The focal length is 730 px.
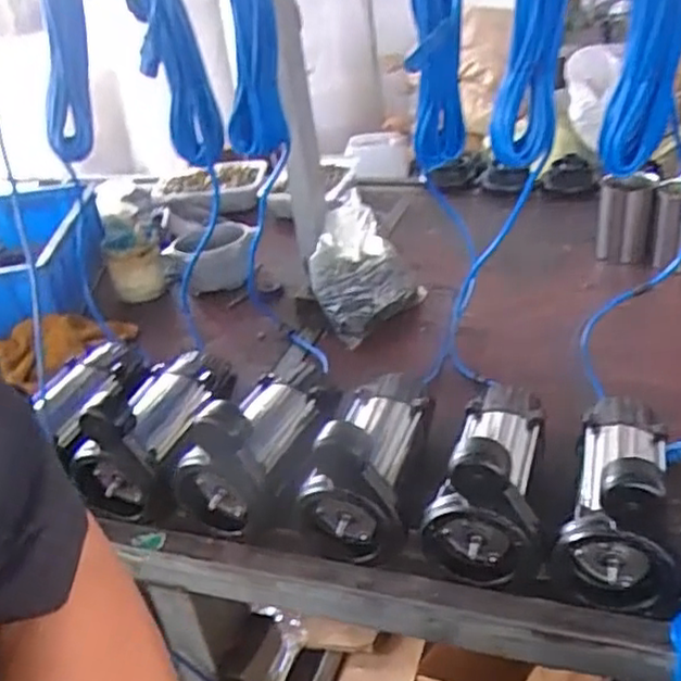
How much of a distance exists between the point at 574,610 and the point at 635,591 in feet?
0.201

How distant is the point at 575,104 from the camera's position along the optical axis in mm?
2610

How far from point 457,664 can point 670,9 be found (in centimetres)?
89.4

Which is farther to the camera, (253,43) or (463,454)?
(253,43)

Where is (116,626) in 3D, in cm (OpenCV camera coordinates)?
(-10.2, 13.1, 33.5)

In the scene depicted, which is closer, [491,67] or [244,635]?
[244,635]

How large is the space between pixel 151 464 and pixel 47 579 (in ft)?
1.672

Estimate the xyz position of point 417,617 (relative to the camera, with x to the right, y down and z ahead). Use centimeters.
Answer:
(7.7, 27.5, 71.6)

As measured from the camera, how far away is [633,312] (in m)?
1.072

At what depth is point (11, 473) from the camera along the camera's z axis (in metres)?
0.297

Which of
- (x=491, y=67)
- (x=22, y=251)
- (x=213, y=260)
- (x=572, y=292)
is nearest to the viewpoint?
(x=22, y=251)

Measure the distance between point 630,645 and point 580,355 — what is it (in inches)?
17.24

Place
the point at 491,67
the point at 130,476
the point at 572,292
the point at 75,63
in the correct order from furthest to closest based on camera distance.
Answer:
the point at 491,67
the point at 572,292
the point at 75,63
the point at 130,476

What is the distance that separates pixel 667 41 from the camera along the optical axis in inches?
30.14

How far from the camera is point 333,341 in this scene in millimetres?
1143

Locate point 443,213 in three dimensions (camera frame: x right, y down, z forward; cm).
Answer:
(19.9, -24.4, 141.2)

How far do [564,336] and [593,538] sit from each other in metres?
0.463

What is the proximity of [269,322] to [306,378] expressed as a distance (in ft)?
0.996

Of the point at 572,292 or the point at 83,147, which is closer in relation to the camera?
the point at 83,147

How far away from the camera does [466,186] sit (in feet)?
5.128

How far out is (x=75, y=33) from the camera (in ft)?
2.911

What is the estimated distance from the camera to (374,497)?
70.3 cm

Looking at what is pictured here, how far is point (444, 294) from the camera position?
122.2cm
